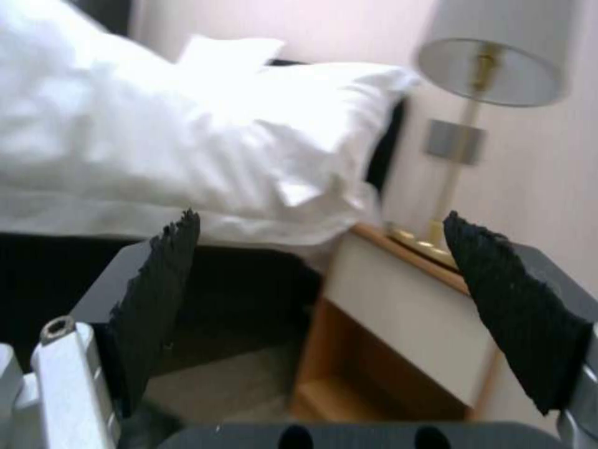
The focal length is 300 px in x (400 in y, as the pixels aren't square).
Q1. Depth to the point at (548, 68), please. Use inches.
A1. 24 in.

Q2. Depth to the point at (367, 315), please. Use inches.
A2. 28 in.

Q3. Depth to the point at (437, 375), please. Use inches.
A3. 24 in.

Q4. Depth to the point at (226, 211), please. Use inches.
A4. 22 in.

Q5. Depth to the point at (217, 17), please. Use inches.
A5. 72 in.

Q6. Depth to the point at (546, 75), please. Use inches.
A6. 25 in.

